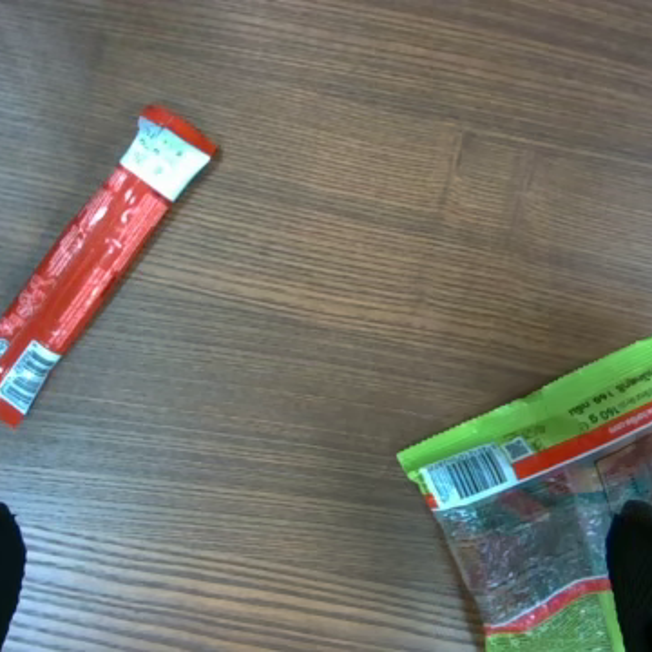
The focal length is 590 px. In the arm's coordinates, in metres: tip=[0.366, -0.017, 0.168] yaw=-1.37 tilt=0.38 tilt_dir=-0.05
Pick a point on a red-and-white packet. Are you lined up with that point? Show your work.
Red-and-white packet: pixel (4, 370)
Spot straight below the gripper: (278, 366)
Gap right in the image ≈ -0.118 m
Gap up in the image ≈ 0.001 m
Image right, in the arm's axes = (cos(yaw), sin(yaw)) = (cos(-1.37), sin(-1.37)) = (0.199, -0.980)
Image up, in the arm's axes = (-sin(yaw), cos(yaw)) = (0.980, 0.199)
Move = gap right · image right + gap up · image up = -0.118 · (0.199, -0.980) + 0.001 · (0.980, 0.199) = (-0.023, 0.116) m
Goal = tip + move = (0.366, -0.017) + (-0.023, 0.116) = (0.343, 0.099) m
Length of the move = √((-0.023)² + 0.116²) = 0.118 m
Lined up (within 0.02 m)? 0.118 ≥ 0.02, so no
